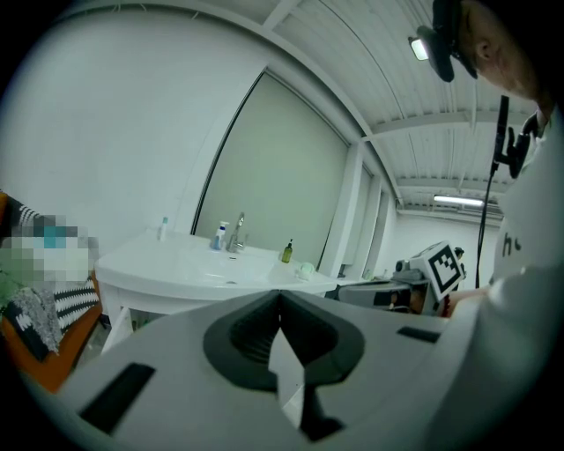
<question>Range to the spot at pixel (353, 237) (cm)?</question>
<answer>216.0cm</answer>
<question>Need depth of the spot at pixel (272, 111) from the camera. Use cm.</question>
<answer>103.2cm</answer>
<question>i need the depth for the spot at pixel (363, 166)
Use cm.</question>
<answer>210.6cm</answer>
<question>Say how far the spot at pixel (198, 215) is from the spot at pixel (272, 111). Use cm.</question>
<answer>115.0cm</answer>
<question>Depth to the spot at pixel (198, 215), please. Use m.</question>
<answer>0.859m</answer>
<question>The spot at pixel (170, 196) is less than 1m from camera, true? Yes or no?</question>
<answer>Yes</answer>
